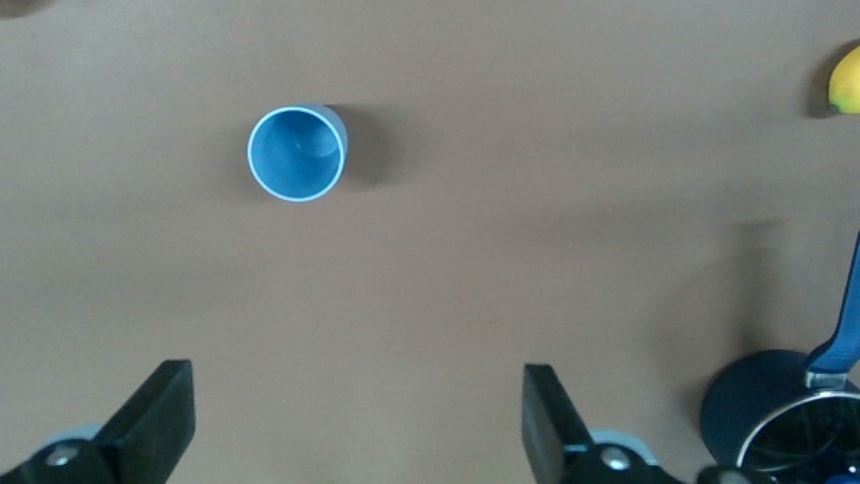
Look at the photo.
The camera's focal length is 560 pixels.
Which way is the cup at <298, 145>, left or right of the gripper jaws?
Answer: left
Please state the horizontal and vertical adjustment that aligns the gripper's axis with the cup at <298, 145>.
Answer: 8.7 cm to the left, 4.1 cm up
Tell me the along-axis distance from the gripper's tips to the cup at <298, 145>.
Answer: 40.5 cm
